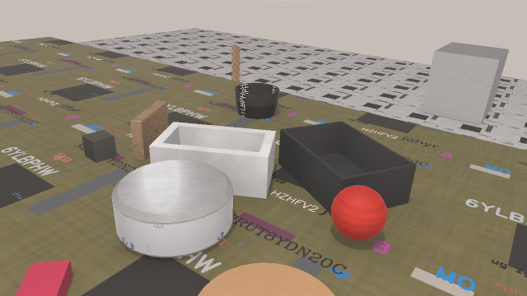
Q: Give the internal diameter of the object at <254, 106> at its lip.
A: about 0.056 m
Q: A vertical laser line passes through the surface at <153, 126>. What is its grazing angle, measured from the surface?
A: about 0 deg
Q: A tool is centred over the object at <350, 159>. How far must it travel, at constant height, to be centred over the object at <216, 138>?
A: about 0.113 m
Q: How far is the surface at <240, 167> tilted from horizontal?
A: about 90 deg
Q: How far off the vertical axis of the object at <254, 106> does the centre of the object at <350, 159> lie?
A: about 0.201 m
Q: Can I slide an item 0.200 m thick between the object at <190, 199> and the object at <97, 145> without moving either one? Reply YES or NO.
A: NO
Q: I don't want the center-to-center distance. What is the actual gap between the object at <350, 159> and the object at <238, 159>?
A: about 0.008 m
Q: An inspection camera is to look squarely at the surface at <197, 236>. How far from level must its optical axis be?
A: about 0 deg
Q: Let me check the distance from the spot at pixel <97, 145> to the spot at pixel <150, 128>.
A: about 0.052 m
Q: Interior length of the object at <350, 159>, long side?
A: about 0.100 m
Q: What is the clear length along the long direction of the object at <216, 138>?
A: about 0.084 m
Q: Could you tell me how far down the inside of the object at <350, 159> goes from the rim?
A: about 0.034 m
